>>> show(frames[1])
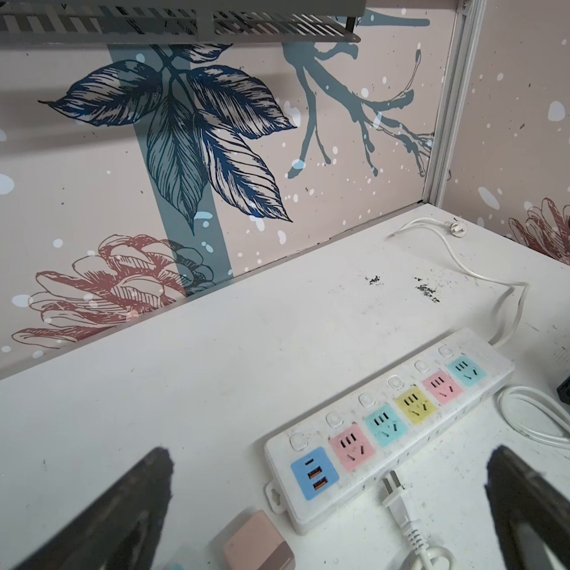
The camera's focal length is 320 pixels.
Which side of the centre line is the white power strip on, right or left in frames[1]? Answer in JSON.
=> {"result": "right"}
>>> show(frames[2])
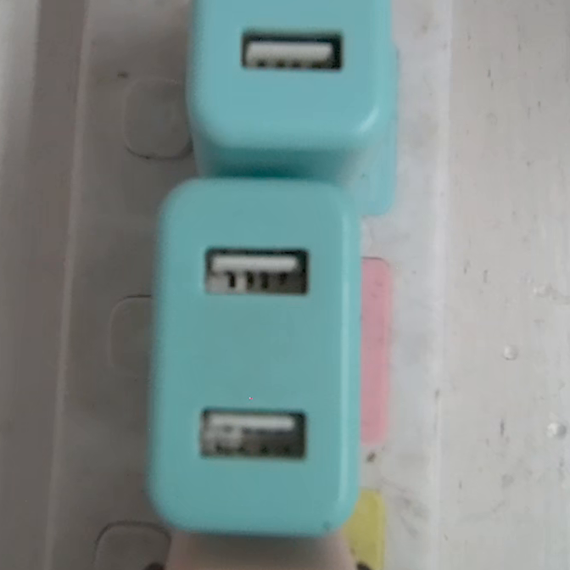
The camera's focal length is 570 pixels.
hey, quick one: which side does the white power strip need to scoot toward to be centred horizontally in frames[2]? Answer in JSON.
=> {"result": "right"}
